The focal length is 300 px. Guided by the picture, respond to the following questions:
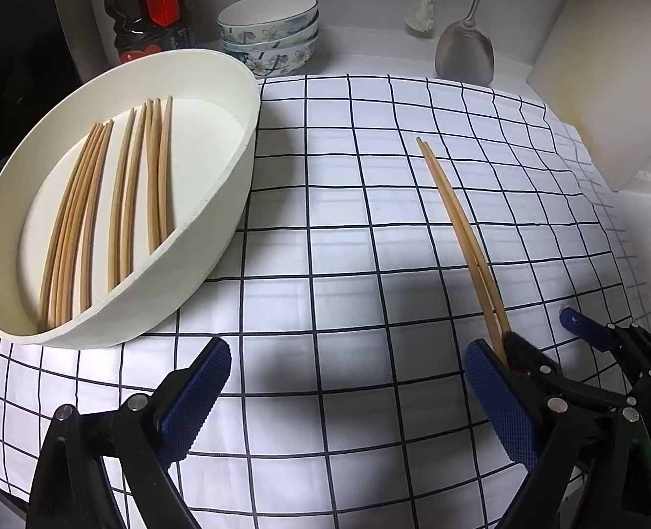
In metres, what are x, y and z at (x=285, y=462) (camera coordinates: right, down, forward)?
(-0.026, 0.116, 0.148)

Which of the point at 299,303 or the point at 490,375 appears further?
the point at 299,303

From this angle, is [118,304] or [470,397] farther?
[470,397]

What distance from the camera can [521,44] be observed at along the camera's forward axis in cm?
32.7

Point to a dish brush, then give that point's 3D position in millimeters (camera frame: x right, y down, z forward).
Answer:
(422, 14), at (127, -348, 293)

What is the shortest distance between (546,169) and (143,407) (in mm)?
405

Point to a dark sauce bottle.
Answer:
[148,4]

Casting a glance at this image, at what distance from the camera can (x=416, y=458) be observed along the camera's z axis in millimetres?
150

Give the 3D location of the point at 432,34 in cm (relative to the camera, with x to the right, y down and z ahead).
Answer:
(15.3, -34.4, 33.0)

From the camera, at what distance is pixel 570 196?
0.252 m

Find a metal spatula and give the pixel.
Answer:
[466,48]

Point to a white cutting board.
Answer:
(641, 63)

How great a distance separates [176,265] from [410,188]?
193 millimetres

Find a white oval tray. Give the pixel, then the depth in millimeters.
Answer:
(231, 204), 164 millimeters

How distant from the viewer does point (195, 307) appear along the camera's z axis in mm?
189

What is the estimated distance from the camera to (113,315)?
0.117m

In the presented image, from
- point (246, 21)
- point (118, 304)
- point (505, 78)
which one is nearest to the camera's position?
point (118, 304)

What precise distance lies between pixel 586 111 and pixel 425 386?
0.468 metres

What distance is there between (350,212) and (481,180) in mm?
139

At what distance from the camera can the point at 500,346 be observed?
183 millimetres

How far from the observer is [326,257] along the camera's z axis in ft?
0.692

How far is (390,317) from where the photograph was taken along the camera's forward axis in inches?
7.61
